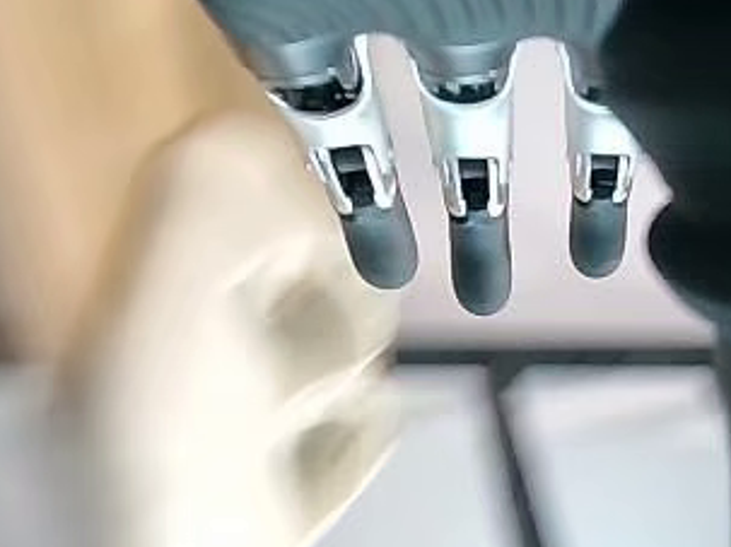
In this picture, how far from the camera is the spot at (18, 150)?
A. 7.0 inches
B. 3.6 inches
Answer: A.
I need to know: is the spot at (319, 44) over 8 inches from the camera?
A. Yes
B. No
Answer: B.
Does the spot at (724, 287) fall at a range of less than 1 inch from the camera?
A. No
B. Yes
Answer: A.
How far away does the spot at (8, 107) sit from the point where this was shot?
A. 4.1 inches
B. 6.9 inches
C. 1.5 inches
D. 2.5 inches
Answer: B.
